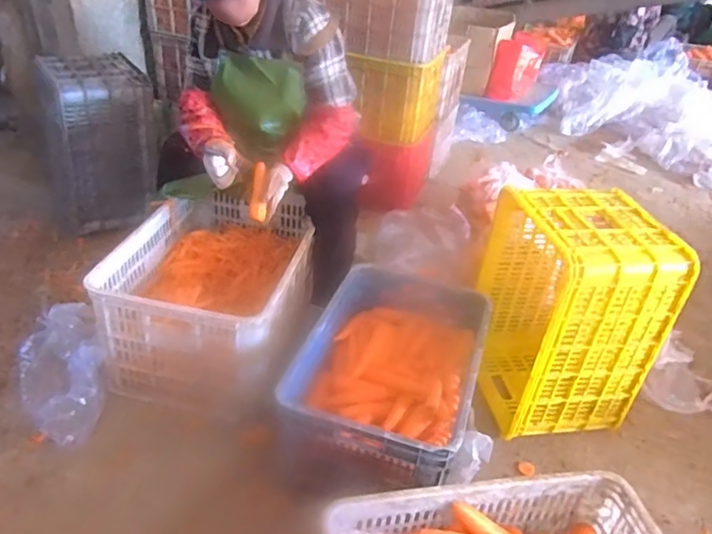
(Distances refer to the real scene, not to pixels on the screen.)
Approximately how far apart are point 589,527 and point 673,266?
0.55 m

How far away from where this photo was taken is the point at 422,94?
81.84 inches

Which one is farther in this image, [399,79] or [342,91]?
[399,79]

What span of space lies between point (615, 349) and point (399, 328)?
19.62 inches

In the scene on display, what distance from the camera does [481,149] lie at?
2.84m

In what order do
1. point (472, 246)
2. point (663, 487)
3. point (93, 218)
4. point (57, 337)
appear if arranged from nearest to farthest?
point (663, 487), point (57, 337), point (472, 246), point (93, 218)

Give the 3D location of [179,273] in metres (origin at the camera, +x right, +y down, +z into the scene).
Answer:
(-0.471, 0.018, 1.526)

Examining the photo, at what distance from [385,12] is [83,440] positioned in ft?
5.19

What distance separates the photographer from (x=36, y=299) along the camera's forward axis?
1622 mm

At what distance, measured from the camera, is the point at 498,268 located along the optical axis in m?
1.56

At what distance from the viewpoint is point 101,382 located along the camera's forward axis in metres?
1.32

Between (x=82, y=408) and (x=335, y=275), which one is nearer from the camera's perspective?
(x=82, y=408)

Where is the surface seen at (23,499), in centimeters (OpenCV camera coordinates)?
(-68.5, 47.8, 117.8)

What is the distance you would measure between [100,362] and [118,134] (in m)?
0.85

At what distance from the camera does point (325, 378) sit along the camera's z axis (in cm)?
131.5

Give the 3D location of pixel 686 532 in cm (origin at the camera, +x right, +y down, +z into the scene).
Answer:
(70.1, 56.4, 121.7)

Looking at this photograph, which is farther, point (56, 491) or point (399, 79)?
point (399, 79)

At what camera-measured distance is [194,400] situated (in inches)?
52.03

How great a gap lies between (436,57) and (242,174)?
3.102 ft

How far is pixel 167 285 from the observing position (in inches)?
58.68

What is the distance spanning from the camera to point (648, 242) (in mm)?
1235

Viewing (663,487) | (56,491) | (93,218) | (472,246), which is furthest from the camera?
(93,218)

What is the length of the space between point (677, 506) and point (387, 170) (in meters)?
1.41
